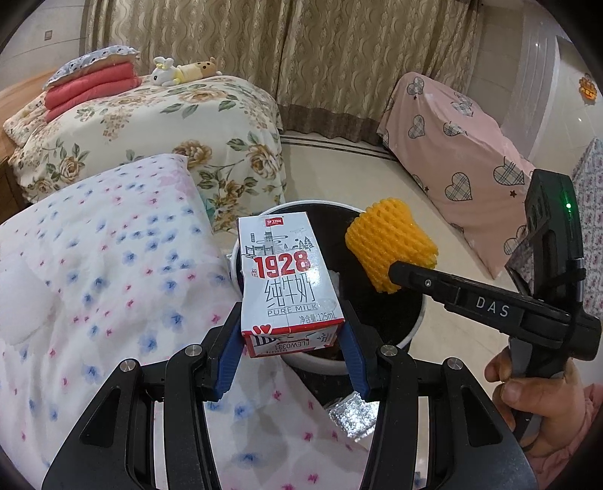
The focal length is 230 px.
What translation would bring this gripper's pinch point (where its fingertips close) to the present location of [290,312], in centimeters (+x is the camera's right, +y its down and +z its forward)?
(0.0, -0.6, -3.0)

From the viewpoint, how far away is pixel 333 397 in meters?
0.17

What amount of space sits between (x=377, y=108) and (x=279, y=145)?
4.639 ft

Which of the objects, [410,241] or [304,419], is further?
[410,241]

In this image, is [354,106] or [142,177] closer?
[142,177]

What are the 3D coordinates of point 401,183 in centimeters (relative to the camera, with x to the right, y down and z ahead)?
(79.8, -45.7, 148.4)

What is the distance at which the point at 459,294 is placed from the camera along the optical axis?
0.327ft

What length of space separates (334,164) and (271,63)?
97.3cm

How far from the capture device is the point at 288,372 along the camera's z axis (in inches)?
5.33

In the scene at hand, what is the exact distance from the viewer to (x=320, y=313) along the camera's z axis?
0.329 feet

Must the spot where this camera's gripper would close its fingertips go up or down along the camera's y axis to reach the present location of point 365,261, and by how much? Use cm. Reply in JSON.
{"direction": "up", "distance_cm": 2.2}

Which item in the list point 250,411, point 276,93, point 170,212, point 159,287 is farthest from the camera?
point 276,93

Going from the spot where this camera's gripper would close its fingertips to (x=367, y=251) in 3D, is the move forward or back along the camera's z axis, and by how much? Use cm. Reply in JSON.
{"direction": "forward", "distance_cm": 6.5}

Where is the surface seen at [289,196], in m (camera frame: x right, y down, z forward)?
(-0.005, -0.248, 1.115)

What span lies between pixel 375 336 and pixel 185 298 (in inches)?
5.02

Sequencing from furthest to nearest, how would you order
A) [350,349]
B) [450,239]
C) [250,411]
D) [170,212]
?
[450,239], [170,212], [250,411], [350,349]

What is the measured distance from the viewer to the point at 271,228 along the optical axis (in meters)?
0.14

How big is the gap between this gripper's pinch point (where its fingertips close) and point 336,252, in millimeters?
194

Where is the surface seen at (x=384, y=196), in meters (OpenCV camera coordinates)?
(0.570, -0.306, 1.303)

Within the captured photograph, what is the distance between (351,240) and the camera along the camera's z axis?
210 millimetres

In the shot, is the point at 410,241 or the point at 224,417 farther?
the point at 410,241

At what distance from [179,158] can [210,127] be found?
44.8 centimetres

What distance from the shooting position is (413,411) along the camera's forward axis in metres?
0.04

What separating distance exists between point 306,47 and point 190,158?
1.42 m

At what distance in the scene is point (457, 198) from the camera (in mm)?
1116

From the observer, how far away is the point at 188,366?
2.57 inches

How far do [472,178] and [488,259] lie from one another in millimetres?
468
